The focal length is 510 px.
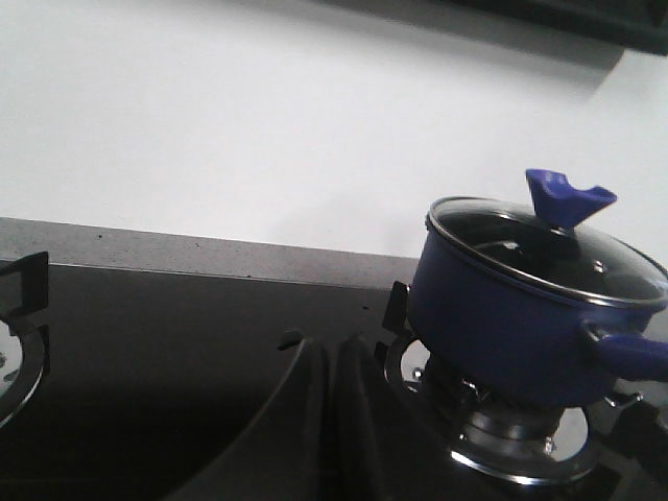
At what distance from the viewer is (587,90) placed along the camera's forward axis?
61.7 cm

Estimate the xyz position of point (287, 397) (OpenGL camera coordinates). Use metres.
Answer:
(-0.008, -0.028, -0.085)

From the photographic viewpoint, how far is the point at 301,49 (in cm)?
53.1

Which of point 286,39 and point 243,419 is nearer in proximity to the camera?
point 243,419

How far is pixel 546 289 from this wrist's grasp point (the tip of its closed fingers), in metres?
0.213

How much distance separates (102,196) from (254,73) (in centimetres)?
20.6

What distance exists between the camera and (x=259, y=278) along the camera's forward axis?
528 mm

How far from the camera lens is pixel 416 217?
64.1cm

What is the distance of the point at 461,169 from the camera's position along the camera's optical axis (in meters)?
0.627

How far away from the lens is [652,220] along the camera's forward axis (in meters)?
0.717

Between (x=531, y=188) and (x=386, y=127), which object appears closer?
(x=531, y=188)

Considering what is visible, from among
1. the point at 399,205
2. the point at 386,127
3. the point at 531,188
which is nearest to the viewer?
the point at 531,188

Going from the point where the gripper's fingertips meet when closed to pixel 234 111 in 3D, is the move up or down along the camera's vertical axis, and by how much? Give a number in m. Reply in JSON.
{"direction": "up", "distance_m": 0.157}

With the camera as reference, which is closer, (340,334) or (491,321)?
(491,321)

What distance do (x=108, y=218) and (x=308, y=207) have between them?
0.219m

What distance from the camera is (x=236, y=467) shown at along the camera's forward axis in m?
0.066

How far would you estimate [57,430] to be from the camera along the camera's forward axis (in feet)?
1.037

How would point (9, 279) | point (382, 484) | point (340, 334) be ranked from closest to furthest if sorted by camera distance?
point (382, 484) → point (9, 279) → point (340, 334)

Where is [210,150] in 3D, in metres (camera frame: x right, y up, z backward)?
(-0.133, 0.085, -0.552)

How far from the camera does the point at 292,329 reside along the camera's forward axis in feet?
1.512

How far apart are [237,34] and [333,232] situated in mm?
246

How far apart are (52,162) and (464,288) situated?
42.8cm

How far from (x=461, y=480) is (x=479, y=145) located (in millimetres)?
591

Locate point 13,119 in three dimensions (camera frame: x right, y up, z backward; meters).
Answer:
(-0.308, 0.106, -0.497)

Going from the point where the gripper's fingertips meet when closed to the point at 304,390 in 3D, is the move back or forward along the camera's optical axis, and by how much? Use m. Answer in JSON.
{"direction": "back", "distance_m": 0.030}

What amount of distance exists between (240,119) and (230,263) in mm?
153

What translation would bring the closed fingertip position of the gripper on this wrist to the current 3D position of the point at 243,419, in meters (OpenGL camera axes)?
(-0.062, -0.096, -0.237)
